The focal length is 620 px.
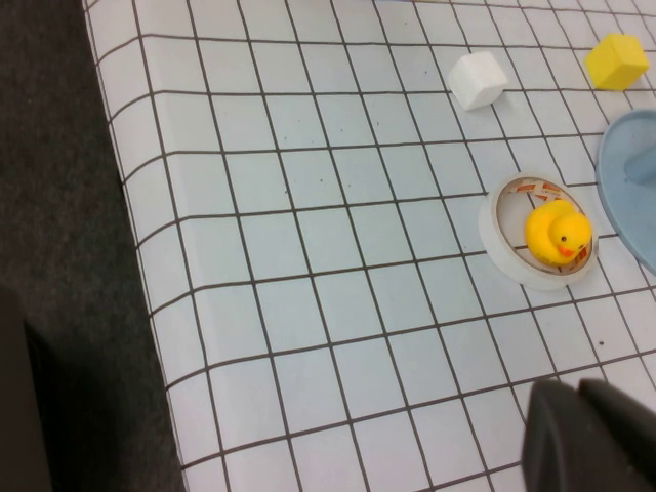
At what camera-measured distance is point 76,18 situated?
1.385m

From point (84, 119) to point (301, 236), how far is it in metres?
1.060

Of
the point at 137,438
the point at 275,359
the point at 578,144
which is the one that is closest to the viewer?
the point at 275,359

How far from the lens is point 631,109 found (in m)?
0.561

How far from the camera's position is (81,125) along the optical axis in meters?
1.299

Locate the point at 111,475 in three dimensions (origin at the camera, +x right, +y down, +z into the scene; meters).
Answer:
(-0.358, 0.382, 1.072)

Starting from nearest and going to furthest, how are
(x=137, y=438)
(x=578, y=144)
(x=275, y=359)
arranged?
(x=275, y=359) → (x=578, y=144) → (x=137, y=438)

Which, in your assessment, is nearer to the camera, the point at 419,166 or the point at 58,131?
the point at 419,166

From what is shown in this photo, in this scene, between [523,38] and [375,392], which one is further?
[523,38]

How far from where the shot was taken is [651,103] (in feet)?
1.883

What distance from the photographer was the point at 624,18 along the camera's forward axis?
2.004 ft

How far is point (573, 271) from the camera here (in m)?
0.448

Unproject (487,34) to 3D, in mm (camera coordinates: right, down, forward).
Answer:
(143, -187, 532)

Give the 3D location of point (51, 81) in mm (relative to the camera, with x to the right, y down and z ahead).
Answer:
(-564, -362, 1315)

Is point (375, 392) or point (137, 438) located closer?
point (375, 392)

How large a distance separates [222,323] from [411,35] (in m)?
0.288

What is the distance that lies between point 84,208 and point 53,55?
0.365 metres

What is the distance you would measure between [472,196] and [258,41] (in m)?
0.192

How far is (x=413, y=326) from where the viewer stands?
1.326ft

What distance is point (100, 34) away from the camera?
43.1cm

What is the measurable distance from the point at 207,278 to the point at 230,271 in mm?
14

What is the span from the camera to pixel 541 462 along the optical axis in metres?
0.104

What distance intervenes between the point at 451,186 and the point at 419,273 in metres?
0.079
